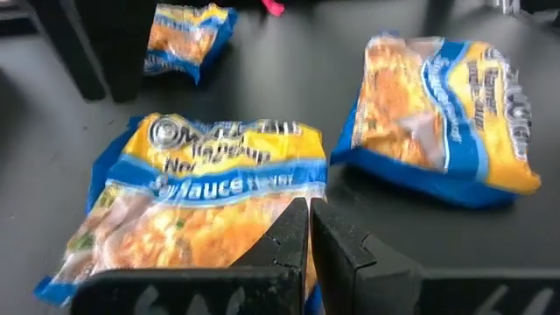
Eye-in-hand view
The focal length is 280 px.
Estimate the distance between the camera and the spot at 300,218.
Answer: 8.5 cm
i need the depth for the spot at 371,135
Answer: 15.7 cm
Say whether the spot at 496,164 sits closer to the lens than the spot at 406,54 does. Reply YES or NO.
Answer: YES
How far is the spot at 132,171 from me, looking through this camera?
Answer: 15.2 cm
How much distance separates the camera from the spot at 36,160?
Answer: 20.3 cm
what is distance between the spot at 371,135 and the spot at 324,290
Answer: 9.8 cm
